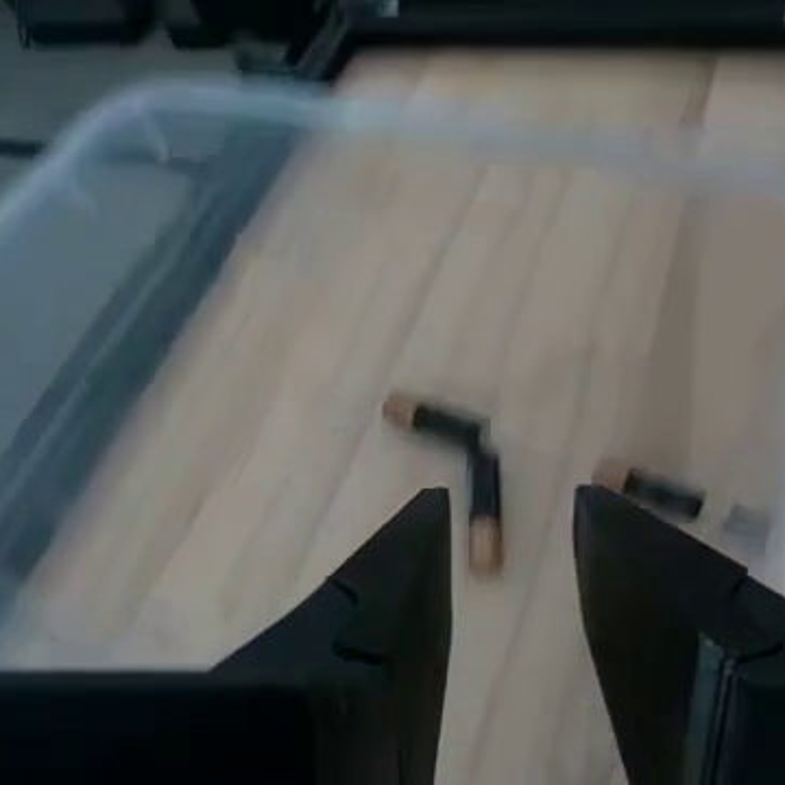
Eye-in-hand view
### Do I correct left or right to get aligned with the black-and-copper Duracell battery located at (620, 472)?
right

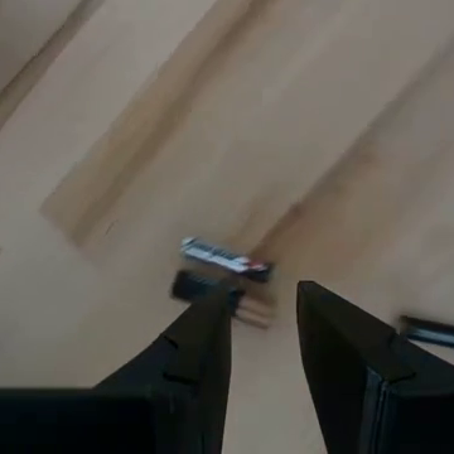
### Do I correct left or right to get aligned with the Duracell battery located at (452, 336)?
right

